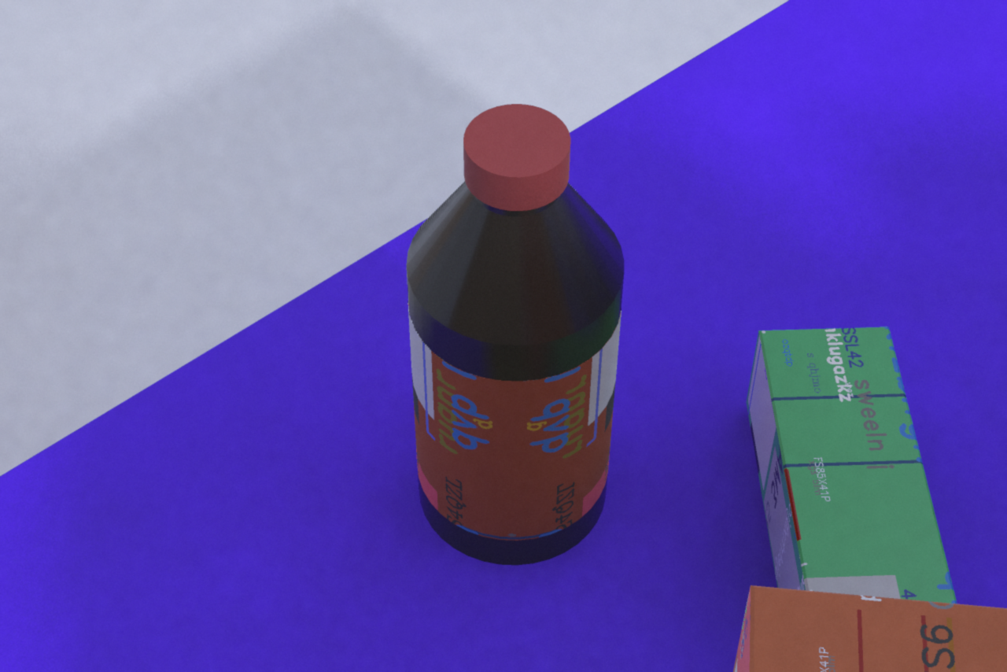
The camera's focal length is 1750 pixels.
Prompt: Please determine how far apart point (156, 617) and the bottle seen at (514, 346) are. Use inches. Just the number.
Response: 6.5

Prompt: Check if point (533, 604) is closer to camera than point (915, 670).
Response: nope

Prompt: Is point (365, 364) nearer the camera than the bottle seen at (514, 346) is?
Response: nope

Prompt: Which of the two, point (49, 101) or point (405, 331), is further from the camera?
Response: point (49, 101)

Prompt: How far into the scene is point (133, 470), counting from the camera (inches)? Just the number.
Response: 24.3

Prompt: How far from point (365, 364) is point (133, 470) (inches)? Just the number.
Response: 3.7

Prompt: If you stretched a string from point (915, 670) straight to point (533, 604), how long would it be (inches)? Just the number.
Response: 9.7

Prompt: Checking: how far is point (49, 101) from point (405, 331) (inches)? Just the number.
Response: 49.2

